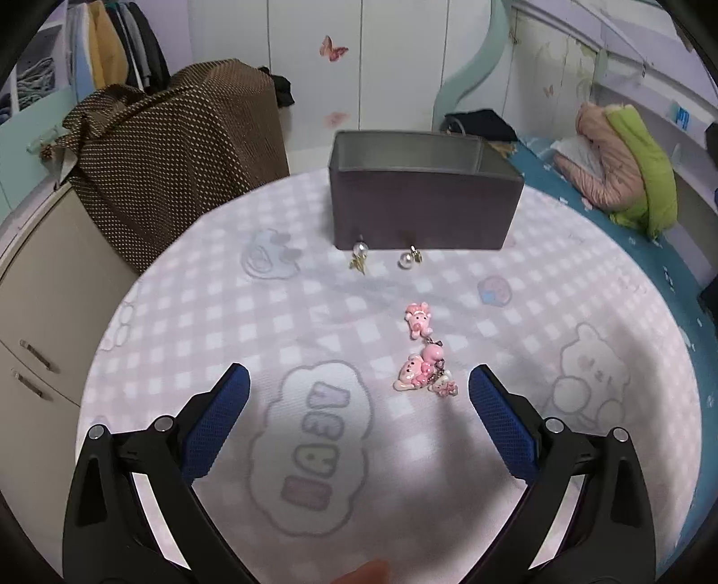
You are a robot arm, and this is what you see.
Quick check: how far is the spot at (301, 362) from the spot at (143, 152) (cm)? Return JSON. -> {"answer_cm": 62.1}
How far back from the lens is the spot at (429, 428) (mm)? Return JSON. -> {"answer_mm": 123}
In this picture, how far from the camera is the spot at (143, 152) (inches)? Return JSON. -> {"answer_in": 16.2}
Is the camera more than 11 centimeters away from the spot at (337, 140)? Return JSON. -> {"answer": true}
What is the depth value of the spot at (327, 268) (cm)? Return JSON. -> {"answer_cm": 19.9}
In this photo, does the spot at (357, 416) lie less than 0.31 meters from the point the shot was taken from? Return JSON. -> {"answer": true}
